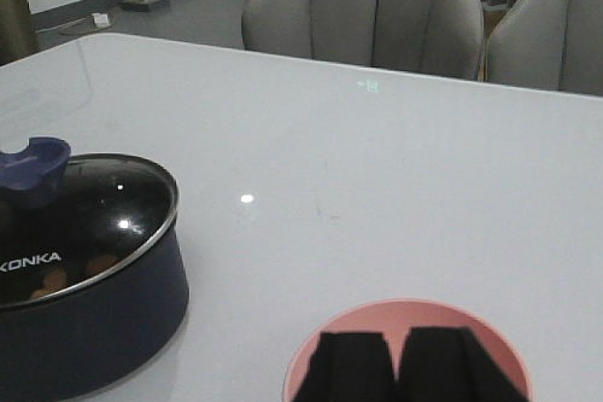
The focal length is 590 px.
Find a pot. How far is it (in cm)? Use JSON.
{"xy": [94, 284], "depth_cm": 35.0}
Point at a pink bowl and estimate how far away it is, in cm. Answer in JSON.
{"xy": [392, 318], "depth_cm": 37.9}
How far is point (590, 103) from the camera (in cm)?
79.1
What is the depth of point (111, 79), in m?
0.893
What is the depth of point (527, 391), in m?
0.327
